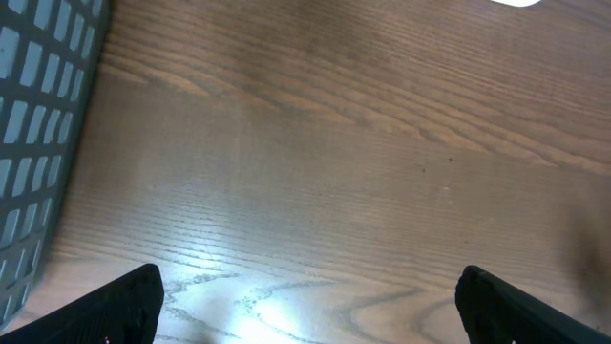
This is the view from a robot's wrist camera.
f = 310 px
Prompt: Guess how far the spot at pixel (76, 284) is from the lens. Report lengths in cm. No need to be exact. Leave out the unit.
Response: 31

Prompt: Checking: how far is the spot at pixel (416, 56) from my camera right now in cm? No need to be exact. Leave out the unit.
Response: 36

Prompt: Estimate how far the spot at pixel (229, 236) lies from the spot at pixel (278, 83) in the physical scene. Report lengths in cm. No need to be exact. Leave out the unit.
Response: 17

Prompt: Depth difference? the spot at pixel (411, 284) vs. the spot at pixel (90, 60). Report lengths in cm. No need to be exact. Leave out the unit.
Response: 10

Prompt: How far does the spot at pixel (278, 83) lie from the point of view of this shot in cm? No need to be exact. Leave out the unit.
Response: 33

